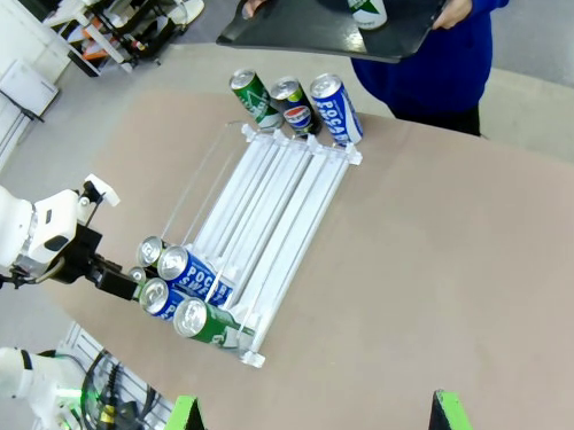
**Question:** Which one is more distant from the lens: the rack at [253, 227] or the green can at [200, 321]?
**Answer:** The rack.

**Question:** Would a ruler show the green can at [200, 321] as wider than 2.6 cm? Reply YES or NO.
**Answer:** YES.

